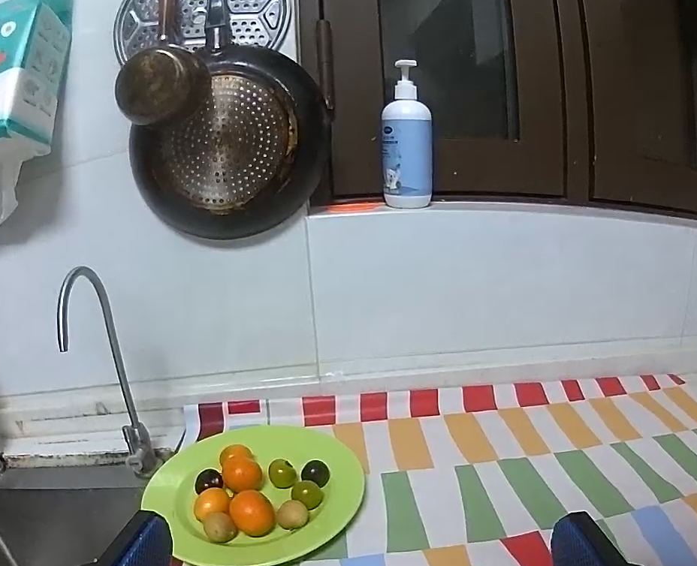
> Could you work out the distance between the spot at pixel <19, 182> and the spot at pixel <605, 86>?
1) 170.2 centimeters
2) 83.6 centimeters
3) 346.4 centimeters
2)
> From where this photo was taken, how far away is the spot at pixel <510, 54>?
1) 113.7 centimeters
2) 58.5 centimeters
2)
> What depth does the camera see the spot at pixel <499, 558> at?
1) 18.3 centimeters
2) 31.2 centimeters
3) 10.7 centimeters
2)
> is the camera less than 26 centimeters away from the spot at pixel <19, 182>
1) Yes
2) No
2)
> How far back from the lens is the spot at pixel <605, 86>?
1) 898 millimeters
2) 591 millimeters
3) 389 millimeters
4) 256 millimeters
2)
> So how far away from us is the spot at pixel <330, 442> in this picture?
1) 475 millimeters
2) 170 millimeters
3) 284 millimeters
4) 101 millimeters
1)
